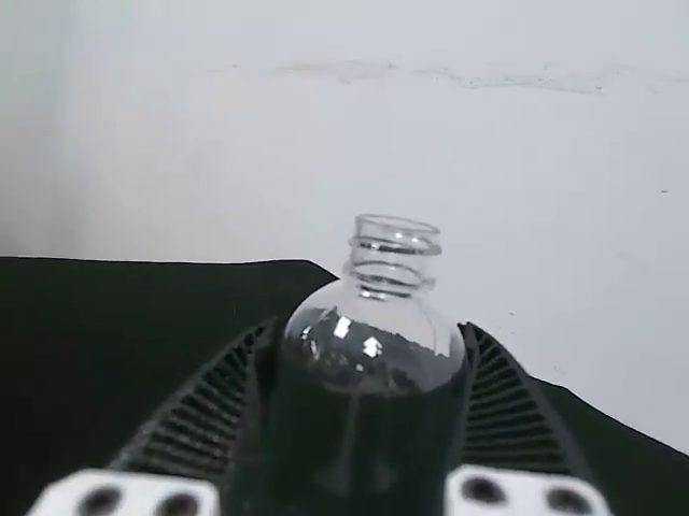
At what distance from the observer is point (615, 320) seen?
1.152 ft

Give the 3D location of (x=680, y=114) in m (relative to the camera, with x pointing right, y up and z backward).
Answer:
(0.228, 0.091, -0.325)

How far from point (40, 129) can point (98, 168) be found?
0.136 metres

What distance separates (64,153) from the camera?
2.152 feet

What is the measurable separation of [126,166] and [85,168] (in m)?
0.083

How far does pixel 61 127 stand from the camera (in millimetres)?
650

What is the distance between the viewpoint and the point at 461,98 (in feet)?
1.269

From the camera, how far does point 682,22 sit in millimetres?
321

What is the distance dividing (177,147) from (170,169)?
0.088 ft

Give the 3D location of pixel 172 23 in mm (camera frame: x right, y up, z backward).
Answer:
(-176, 243, -522)

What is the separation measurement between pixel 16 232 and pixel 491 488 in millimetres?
850

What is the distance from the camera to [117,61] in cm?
57.1

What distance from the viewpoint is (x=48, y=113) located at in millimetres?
662

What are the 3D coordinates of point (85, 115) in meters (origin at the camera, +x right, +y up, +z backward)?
(-0.319, 0.172, -0.620)

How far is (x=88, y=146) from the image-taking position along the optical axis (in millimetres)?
627

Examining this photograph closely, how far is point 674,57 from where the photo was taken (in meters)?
0.325

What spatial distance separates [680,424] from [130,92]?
0.611 meters
